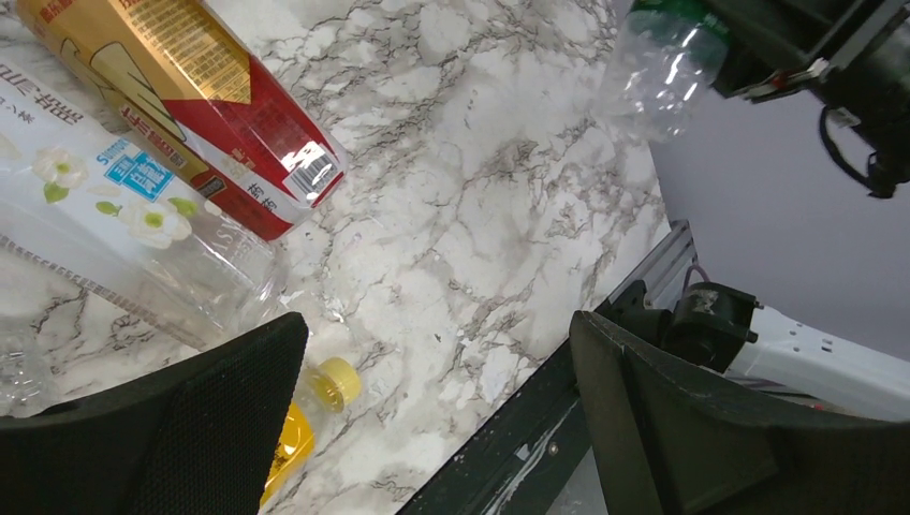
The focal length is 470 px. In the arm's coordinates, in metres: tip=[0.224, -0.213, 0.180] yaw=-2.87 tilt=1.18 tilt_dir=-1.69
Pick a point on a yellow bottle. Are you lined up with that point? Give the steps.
Yellow bottle: pixel (329, 381)
Going straight down, the gripper lands at: (243, 327)
Gap right in the image ≈ 0.040 m
Gap up in the image ≈ -0.032 m
Image right, in the arm's axes = (cos(yaw), sin(yaw)) = (cos(-2.87), sin(-2.87)) = (-0.963, -0.268)
Image up, in the arm's axes = (-sin(yaw), cos(yaw)) = (0.268, -0.963)
Move = gap right × image right + gap up × image up = 0.040 × (-0.963, -0.268) + (-0.032) × (0.268, -0.963) = (-0.047, 0.020) m
New position = tip + move = (0.224, -0.213) + (-0.047, 0.020) = (0.177, -0.193) m
Distance to move = √((-0.047)² + 0.020²) = 0.051 m
Lined up (within 0.02 m)? 0.051 ≥ 0.02, so no
